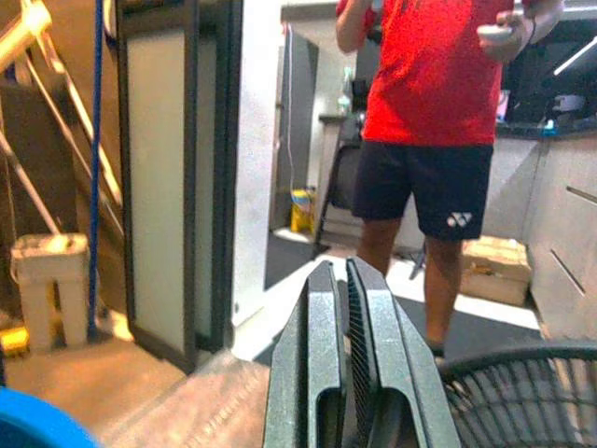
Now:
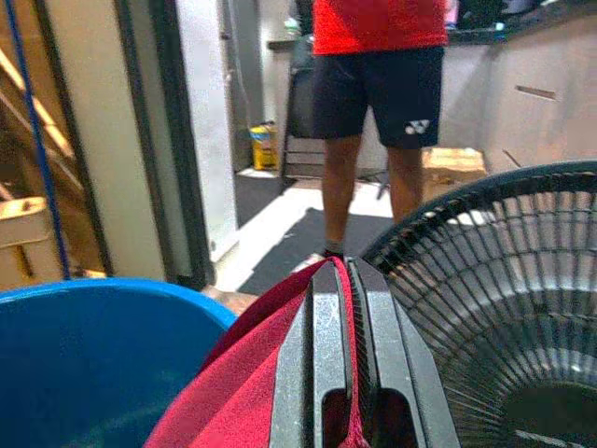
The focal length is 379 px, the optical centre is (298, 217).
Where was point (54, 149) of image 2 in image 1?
[107, 194]
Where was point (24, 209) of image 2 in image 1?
[67, 247]
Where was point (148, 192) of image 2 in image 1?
[183, 248]
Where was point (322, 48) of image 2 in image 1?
[371, 134]
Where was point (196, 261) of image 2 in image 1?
[216, 321]
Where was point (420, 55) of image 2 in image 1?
[469, 153]
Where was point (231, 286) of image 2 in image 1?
[248, 354]
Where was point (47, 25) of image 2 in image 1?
[124, 88]
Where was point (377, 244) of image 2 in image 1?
hidden
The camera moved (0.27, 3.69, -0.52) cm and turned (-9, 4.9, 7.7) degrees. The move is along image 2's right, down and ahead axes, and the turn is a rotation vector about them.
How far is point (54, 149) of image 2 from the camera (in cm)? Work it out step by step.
In image 1: (107, 194)
Lens distortion: small
Corrected for the turn = (107, 194) rotated by (9, -4.9, -7.7) degrees = (55, 161)
Parallax in y = 161 - 149 = 12 px
Pixels from centre = 161 - 217 = -56 px
Depth = (focal length * move down - pixels from centre * move ahead) / parallax = (379 * 3.69 - (-56) * (-0.52)) / 12 = (1398.51 - 29.12) / 12 = 1369.39 / 12 = 114.1 cm
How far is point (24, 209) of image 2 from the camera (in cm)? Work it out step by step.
In image 1: (67, 247)
Lens distortion: small
Corrected for the turn = (67, 247) rotated by (9, -4.9, -7.7) degrees = (24, 222)
Parallax in y = 222 - 209 = 13 px
Pixels from centre = 222 - 217 = 5 px
Depth = (focal length * move down - pixels from centre * move ahead) / parallax = (379 * 3.69 - 5 * (-0.52)) / 13 = (1398.51 - (-2.6)) / 13 = 1401.11 / 13 = 107.8 cm
